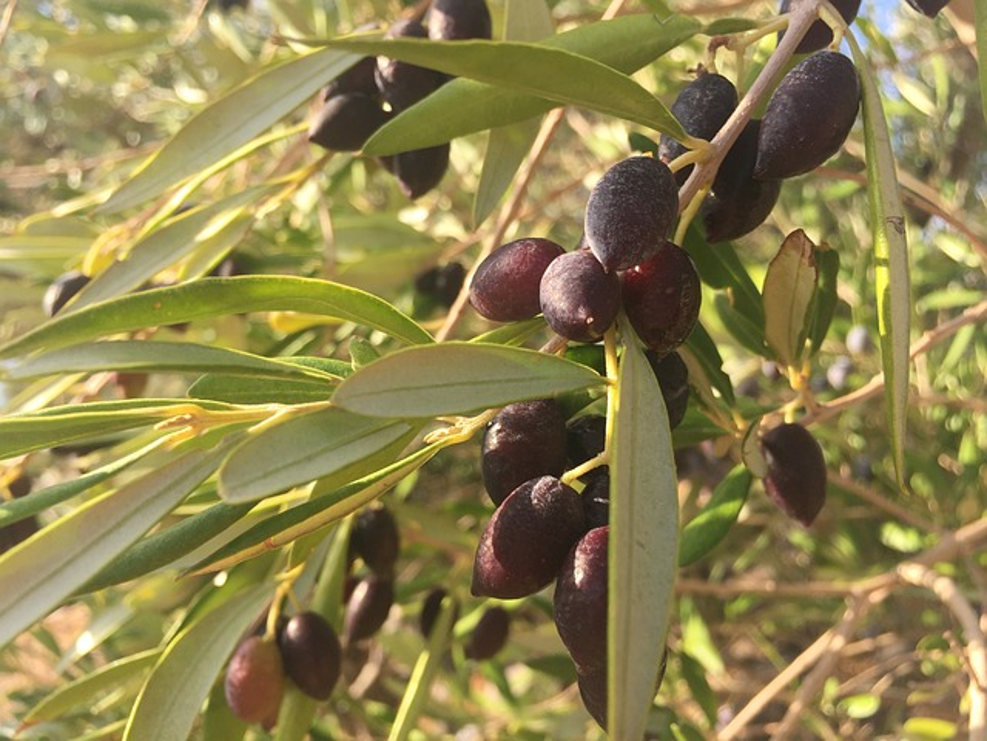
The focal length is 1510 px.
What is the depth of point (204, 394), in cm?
26.7
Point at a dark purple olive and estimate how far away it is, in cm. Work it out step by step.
Pixel: (585, 601)
Edge pixels: (580, 670), (591, 530)
Apparent size = sqrt((591 - 580)**2 + (670 - 530)**2) = 140 px
Real size ~ 2.1 cm
Distance from the camera = focal length * real size / apparent size = 1510 * 2.1 / 140 = 22.6 cm
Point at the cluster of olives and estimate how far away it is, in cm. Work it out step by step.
Pixel: (557, 517)
Edge pixels: (560, 406), (588, 709)
Apparent size = sqrt((588 - 560)**2 + (709 - 406)**2) = 304 px
Real size ~ 4.8 cm
Distance from the camera = focal length * real size / apparent size = 1510 * 4.8 / 304 = 23.8 cm
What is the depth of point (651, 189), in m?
0.233
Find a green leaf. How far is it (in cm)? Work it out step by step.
Pixel: (887, 257)
Edge pixels: (850, 34), (902, 485)
Apparent size = sqrt((902 - 850)**2 + (485 - 34)**2) = 454 px
Real size ~ 7.2 cm
Distance from the camera = focal length * real size / apparent size = 1510 * 7.2 / 454 = 23.9 cm
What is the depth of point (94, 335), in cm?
24.5
